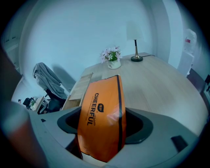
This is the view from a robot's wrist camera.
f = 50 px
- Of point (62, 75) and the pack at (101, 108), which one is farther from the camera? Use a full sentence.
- Looking at the pack at (101, 108) and point (62, 75), the one further back is point (62, 75).
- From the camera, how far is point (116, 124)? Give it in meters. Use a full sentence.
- The z-distance from the camera to point (116, 124) is 0.064 meters.
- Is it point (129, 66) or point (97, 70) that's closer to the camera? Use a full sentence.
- Between point (129, 66) and point (97, 70), the one more in the foreground is point (129, 66).
